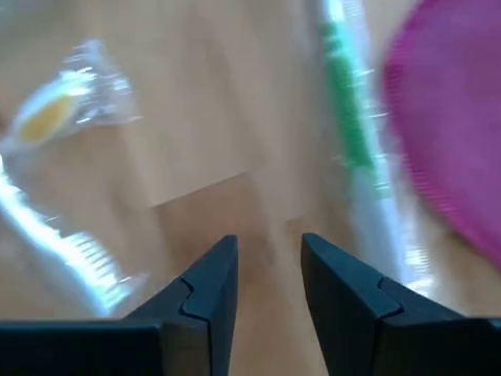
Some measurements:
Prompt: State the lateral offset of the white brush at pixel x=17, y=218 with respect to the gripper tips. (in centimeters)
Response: From here, 8.6 centimeters left.

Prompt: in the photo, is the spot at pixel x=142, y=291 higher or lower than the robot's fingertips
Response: The spot at pixel x=142, y=291 is lower in the photo.

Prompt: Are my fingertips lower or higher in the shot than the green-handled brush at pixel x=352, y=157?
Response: In the shot, the fingertips appear lower than the green-handled brush at pixel x=352, y=157.

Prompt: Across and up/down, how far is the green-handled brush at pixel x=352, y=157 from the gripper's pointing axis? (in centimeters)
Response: Go 2.7 centimeters right and 2.4 centimeters up.

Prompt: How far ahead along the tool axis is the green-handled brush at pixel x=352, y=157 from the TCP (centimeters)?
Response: 1.8 centimeters more.

